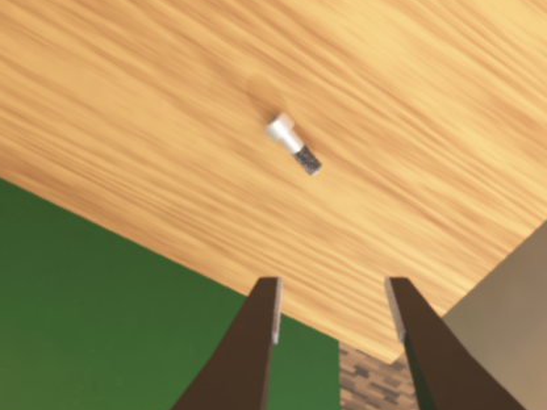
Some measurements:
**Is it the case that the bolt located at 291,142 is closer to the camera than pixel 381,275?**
yep

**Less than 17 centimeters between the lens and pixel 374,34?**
nope

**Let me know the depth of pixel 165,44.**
30 centimeters

